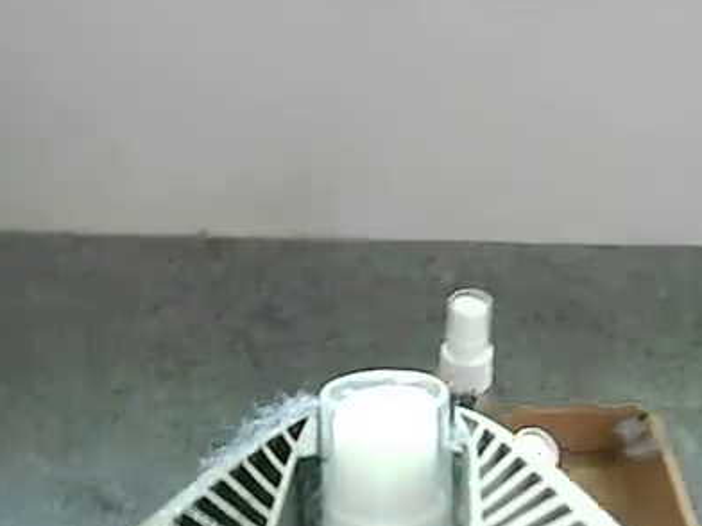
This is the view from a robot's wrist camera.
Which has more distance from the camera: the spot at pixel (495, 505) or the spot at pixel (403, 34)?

the spot at pixel (403, 34)

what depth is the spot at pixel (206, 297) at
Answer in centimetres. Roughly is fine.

approximately 51cm

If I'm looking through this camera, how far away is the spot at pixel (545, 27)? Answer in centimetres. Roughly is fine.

approximately 44cm

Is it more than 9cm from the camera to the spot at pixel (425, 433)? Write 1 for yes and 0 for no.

1

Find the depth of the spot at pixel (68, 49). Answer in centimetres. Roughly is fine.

approximately 44cm

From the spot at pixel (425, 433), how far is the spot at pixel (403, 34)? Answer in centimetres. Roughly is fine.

approximately 35cm

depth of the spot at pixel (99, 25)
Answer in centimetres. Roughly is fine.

approximately 43cm

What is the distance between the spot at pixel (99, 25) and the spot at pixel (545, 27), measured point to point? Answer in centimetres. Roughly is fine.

approximately 23cm

